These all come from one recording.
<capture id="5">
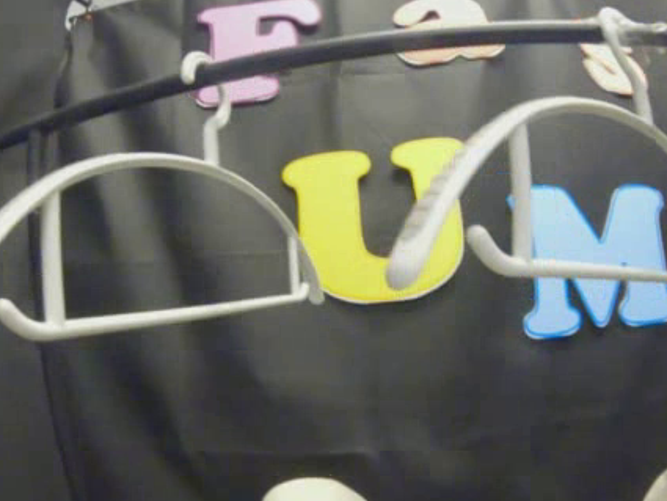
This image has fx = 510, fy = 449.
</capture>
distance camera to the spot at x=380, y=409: 83.6 cm.
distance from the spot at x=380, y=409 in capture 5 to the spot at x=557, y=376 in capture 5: 33.6 cm.
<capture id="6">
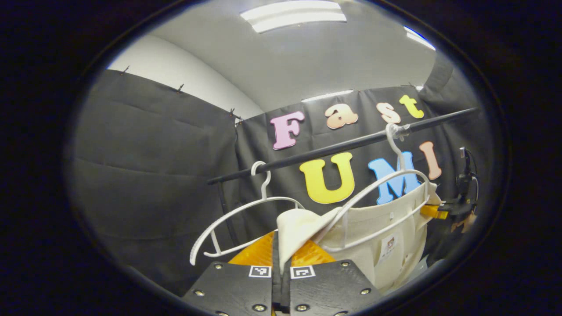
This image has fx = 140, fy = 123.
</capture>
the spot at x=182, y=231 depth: 51.8 cm.
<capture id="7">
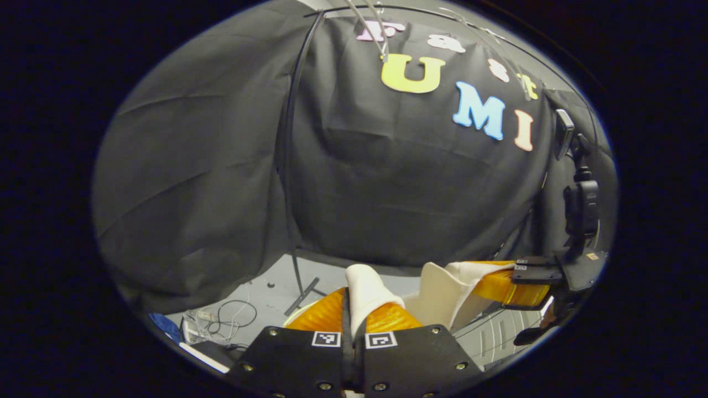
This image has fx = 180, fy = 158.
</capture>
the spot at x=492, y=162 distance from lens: 72.5 cm.
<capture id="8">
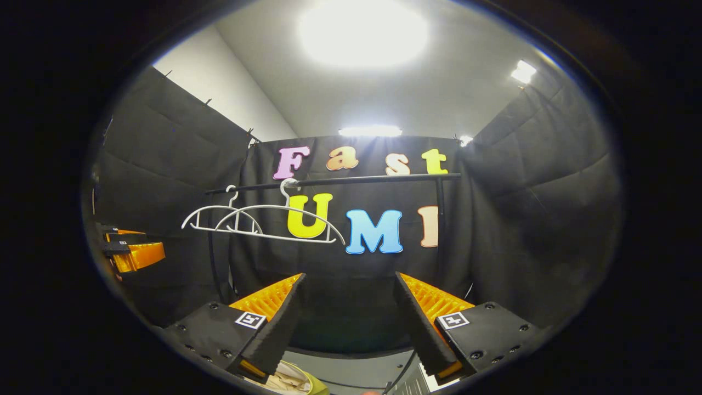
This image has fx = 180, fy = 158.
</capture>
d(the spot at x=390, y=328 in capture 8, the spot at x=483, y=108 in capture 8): 308.1 cm.
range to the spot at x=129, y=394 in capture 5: 86.1 cm.
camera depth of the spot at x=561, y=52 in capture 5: 94.3 cm.
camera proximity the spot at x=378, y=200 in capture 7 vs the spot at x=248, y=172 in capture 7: The spot at x=248, y=172 in capture 7.
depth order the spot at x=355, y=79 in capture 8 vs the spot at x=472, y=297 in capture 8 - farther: The spot at x=355, y=79 in capture 8.
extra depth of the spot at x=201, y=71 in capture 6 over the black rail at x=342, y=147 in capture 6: 118.5 cm.
